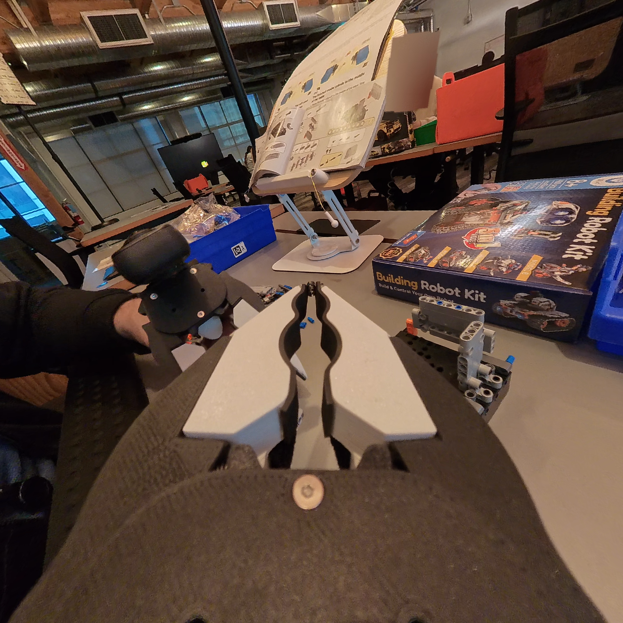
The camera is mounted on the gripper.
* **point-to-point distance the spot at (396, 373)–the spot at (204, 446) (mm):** 56
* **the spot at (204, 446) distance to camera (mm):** 61
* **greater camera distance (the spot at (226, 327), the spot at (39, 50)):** spot at (39, 50)
